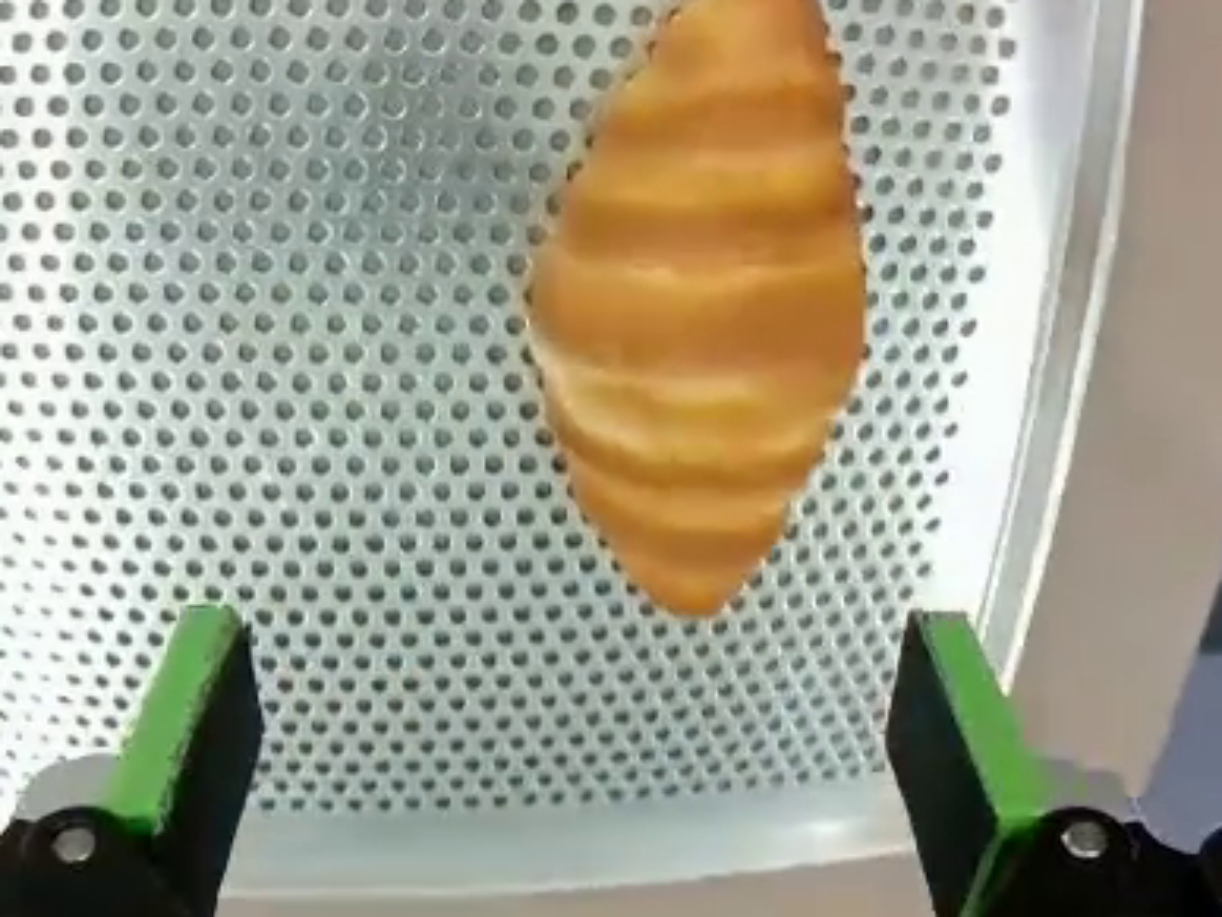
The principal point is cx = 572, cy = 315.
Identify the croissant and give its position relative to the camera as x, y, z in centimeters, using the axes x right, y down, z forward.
(2.4, -0.9, 21.4)
